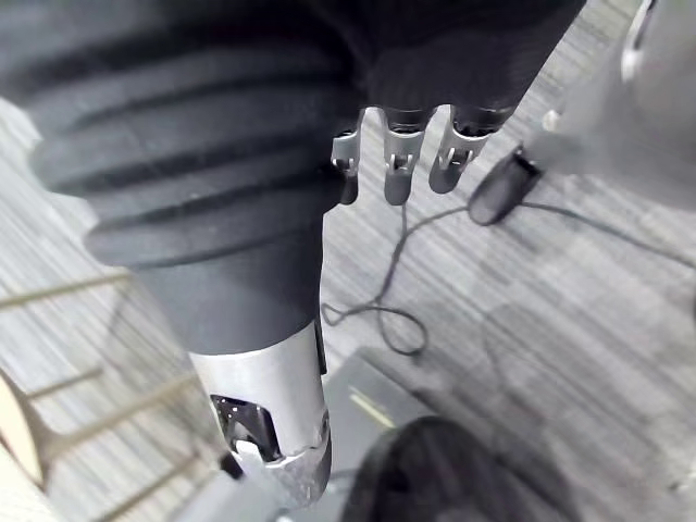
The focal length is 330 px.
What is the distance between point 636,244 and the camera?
50.1 centimetres

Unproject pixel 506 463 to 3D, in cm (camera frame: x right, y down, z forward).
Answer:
(32.2, 36.8, 62.7)

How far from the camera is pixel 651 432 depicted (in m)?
0.532

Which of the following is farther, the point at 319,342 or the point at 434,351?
the point at 434,351

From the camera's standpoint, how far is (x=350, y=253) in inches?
26.46

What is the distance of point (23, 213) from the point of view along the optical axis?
40.78 inches

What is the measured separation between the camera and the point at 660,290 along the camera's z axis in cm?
50.0

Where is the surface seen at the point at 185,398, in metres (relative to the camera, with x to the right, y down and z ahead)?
(-0.426, 0.350, 0.911)

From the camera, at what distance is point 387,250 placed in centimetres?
64.3

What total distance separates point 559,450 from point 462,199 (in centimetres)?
48.8

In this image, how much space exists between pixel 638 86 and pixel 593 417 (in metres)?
0.589

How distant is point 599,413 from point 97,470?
1521 millimetres

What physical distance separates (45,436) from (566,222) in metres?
0.865

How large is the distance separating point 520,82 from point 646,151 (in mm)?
201

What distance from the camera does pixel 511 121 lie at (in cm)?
53.2

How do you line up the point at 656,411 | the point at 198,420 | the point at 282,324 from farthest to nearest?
the point at 198,420 → the point at 656,411 → the point at 282,324

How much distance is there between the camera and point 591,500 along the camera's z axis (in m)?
0.585

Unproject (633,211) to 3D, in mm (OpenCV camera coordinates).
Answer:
(449, -93, 494)

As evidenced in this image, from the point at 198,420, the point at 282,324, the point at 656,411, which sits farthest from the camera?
the point at 198,420

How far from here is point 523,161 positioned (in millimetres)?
508

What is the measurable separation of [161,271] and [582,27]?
26.90 inches

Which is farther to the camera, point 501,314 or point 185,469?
point 185,469

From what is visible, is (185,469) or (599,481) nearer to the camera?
(599,481)
